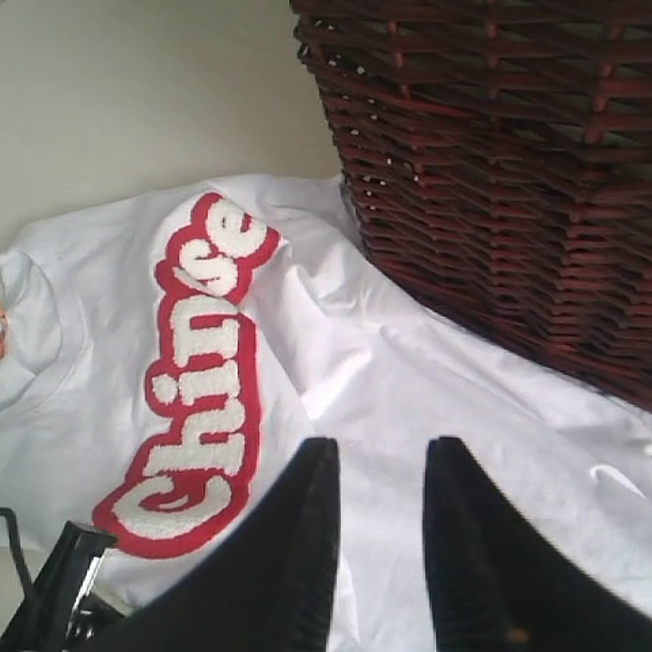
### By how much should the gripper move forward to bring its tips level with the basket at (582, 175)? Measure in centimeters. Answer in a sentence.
Only counting the approach direction, the basket at (582, 175) is forward of the fingertip plane by 16.2 centimeters.

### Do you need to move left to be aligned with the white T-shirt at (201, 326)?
yes

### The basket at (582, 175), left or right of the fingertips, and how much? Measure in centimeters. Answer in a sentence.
Lining my fingers up with the basket at (582, 175) takes a sideways move of 8.0 centimeters right.

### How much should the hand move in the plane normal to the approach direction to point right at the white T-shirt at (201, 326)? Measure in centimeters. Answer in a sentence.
It's 12.3 centimeters left and 11.0 centimeters down in the gripper's frame.

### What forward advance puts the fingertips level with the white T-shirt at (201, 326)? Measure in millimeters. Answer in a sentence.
Ignoring sideways offset, the white T-shirt at (201, 326) is ahead of the fingertips along the gripper's axis by 340 millimeters.

